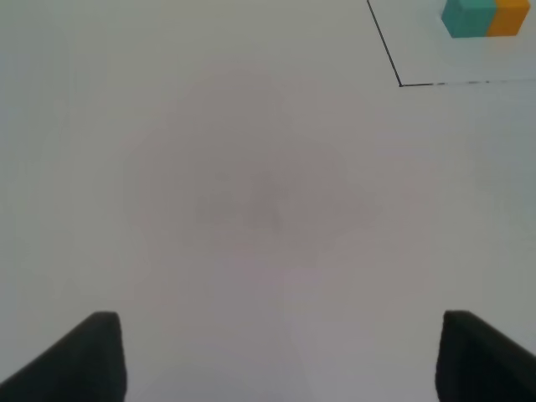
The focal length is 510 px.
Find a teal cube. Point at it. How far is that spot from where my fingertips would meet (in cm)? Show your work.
Where the fingertips would meet: at (286, 327), depth ≈ 12.4 cm
Teal cube: at (467, 18), depth ≈ 54.1 cm
Ahead = object depth − fingertip depth = 54.1 − 12.4 = 41.7 cm
Right of the fingertips ≈ 20.2 cm
Down from the fingertips ≈ -22.5 cm
Total distance = √(ahead² + right² + down²) = √(41.7² + 20.2² + (-22.5)²) = 51.5 cm
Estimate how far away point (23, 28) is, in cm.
53.4
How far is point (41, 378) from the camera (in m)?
0.095
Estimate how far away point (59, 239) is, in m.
0.387
